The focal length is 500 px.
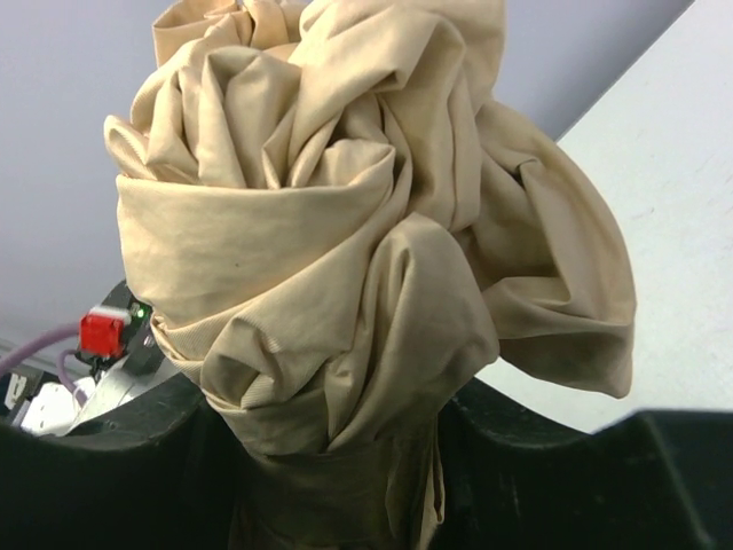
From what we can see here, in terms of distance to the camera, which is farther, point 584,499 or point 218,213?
point 218,213

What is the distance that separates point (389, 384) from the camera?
0.240ft

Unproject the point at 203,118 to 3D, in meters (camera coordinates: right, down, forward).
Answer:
(-0.024, -0.023, 0.071)

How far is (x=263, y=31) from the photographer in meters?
0.087

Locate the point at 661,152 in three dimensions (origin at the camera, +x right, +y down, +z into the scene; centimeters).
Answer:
(33.0, -13.7, 57.3)

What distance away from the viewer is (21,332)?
28.78 inches

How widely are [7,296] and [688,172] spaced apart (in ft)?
2.916

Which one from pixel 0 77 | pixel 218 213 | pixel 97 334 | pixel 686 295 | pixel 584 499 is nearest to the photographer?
pixel 584 499

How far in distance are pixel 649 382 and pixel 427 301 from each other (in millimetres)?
476

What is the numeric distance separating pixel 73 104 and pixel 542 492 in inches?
26.63

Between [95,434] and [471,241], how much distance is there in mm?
66

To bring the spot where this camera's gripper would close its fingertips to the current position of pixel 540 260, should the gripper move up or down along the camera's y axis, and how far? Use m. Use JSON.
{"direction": "up", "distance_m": 0.021}

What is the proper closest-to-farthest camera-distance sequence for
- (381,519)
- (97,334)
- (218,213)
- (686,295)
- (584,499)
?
(584,499) → (218,213) → (381,519) → (97,334) → (686,295)

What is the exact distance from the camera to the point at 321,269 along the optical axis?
70 mm

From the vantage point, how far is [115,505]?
0.053 metres

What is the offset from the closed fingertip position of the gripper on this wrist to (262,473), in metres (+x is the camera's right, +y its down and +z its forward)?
(-0.007, 0.017, -0.062)

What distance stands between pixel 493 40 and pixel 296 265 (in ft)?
0.167

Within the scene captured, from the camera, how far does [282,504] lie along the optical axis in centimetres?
9.0

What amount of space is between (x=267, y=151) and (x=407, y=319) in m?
0.031

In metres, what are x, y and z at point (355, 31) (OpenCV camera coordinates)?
(-0.002, -0.036, 0.073)

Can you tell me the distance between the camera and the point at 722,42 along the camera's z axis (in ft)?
1.908

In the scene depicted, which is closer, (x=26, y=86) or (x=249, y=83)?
(x=249, y=83)

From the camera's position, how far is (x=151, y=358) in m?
0.225

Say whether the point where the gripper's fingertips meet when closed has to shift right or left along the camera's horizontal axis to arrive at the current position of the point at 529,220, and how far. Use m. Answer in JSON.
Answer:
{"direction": "right", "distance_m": 0.040}

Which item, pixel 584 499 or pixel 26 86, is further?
pixel 26 86

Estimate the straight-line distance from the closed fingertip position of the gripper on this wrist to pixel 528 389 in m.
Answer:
0.461

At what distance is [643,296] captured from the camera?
51.1cm
